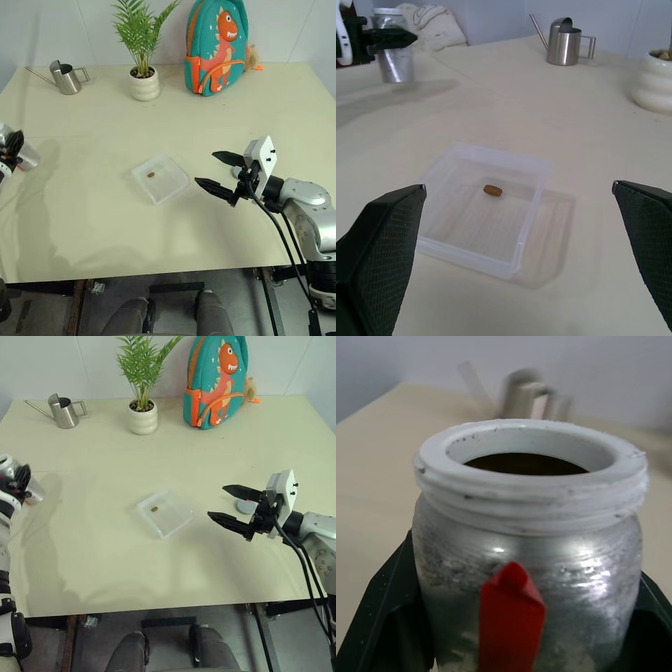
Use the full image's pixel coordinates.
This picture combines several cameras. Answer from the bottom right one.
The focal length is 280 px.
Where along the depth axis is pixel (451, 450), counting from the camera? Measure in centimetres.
6.6 centimeters
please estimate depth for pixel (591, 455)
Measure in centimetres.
7.0 centimeters
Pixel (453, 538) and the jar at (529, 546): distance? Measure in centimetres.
1.5 centimeters
